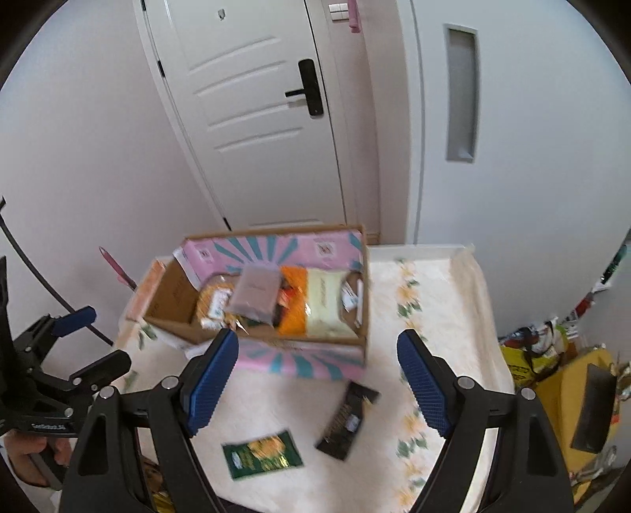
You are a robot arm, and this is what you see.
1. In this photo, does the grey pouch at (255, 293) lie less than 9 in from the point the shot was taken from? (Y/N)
N
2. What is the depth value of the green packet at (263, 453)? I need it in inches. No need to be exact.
The depth is 9 in.
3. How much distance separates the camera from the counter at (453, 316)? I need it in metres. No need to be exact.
The depth is 0.31 m.
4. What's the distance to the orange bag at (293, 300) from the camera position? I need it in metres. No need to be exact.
That's 0.31 m.
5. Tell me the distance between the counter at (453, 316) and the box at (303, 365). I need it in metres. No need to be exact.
Approximately 0.23 m.
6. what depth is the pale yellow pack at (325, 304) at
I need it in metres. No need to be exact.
Maybe 0.30 m.
